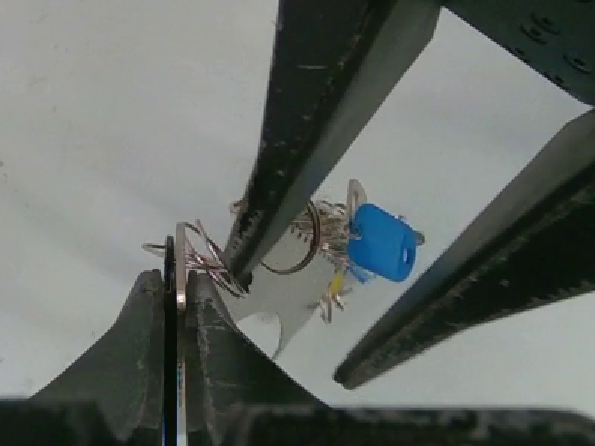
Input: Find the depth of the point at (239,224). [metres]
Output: Looks like 0.138 m.
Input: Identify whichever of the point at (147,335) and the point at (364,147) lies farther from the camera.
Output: The point at (364,147) is the farther one.
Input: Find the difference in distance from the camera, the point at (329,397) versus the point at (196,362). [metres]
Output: Approximately 0.265 m.
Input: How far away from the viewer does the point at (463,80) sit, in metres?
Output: Somewhere near 0.356 m.
